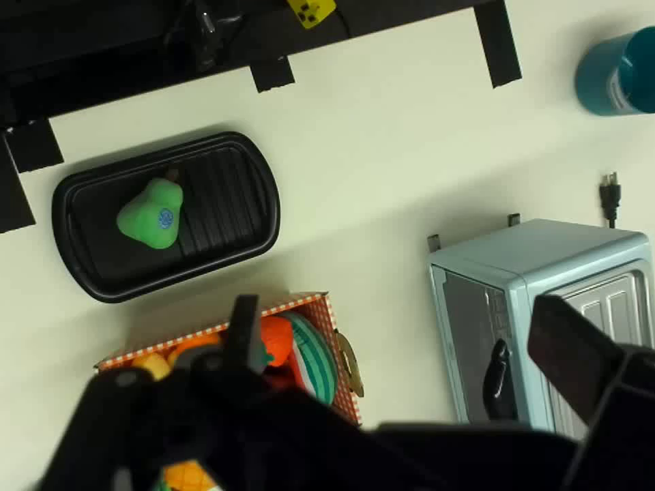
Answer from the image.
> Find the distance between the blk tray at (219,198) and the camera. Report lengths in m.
0.610 m.
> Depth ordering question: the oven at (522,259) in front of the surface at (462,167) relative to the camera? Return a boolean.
true
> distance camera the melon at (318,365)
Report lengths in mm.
550 mm, roughly.
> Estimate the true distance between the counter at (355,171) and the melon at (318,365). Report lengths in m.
Somewhere around 0.262 m.
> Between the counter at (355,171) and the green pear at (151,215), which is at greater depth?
It would be the counter.
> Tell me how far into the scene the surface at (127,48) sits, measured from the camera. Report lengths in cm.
The camera is 54.5 cm from the surface at (127,48).
